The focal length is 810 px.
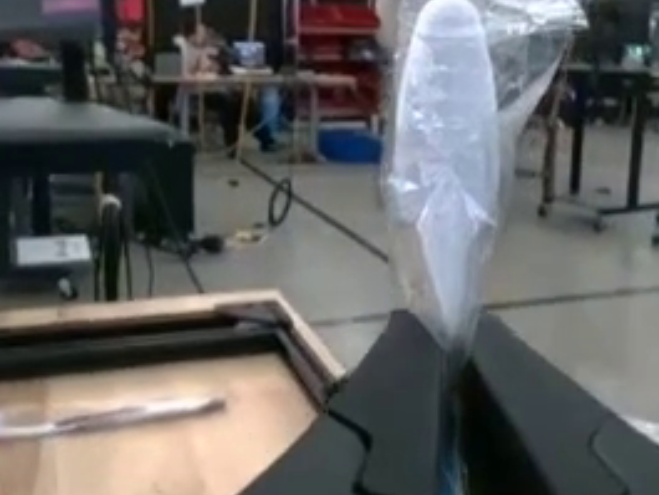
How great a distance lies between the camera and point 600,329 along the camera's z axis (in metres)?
3.228

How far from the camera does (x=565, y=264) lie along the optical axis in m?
4.104

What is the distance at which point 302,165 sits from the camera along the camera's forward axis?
6345 millimetres

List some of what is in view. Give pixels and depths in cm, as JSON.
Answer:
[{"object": "plastic-wrapped toothbrush", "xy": [448, 130], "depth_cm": 9.8}]

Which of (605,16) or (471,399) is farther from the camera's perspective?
(605,16)

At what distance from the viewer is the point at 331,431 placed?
0.072 metres

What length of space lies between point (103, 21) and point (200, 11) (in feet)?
17.430

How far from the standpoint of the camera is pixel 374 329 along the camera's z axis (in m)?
3.160

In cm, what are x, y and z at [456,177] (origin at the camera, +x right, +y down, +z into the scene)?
(1.6, -0.9, 9.8)

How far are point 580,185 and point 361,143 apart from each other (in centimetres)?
178.9

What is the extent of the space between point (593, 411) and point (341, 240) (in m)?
4.429

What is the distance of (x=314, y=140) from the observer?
6.342 metres

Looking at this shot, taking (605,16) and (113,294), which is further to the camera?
(605,16)

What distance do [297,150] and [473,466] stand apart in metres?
6.293

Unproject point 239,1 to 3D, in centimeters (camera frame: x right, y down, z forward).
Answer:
(-67.1, -186.4, 605.3)

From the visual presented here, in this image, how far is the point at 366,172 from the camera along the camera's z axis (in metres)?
6.233

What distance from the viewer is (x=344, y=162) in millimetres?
6463
